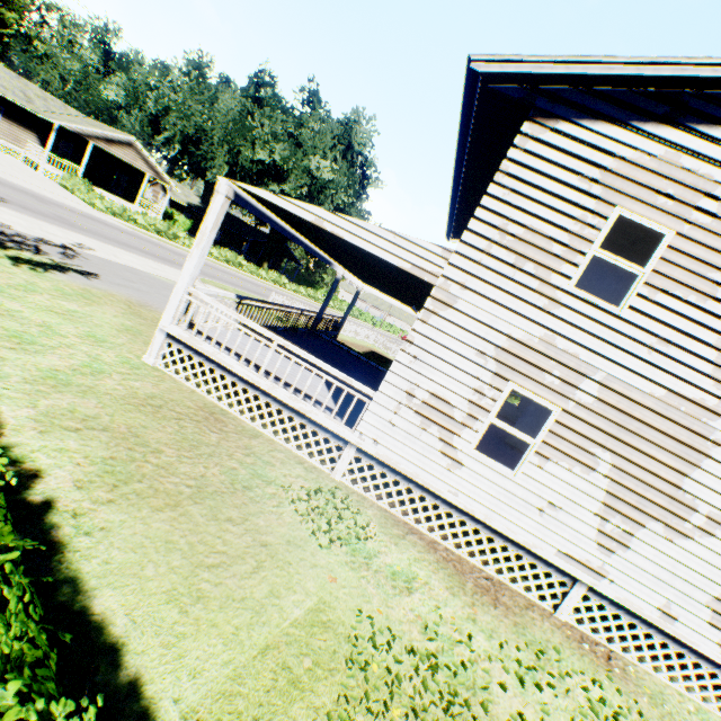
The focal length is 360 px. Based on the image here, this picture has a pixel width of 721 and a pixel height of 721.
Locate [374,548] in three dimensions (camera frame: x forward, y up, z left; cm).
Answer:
(607, -316, -24)

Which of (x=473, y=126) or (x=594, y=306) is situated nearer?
(x=594, y=306)

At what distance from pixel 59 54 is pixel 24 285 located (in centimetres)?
9363

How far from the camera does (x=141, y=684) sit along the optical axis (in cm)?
292

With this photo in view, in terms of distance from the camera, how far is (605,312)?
6.38m

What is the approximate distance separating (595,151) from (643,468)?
563 centimetres

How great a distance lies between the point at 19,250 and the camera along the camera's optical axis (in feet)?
35.9

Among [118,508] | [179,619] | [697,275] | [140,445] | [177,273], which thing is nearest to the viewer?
[179,619]

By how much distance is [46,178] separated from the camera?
3048 cm

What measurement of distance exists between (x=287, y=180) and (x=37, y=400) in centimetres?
3826

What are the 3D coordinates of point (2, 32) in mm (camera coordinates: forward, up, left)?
(35188, 32054, 34913)

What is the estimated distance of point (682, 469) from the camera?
6.31 meters

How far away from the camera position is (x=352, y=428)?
316 inches

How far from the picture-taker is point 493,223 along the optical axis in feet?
21.8

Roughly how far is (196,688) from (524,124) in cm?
891

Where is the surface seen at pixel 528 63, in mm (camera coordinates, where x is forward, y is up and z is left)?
(5887, 4847, -2750)

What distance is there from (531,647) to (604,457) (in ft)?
11.0

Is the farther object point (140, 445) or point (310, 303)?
point (310, 303)

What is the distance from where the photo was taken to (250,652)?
3557 mm

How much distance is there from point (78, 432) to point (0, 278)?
6309 millimetres

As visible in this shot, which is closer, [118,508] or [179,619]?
[179,619]

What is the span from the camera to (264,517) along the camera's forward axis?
17.8 ft

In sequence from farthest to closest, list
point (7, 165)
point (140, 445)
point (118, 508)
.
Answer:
point (7, 165) > point (140, 445) > point (118, 508)
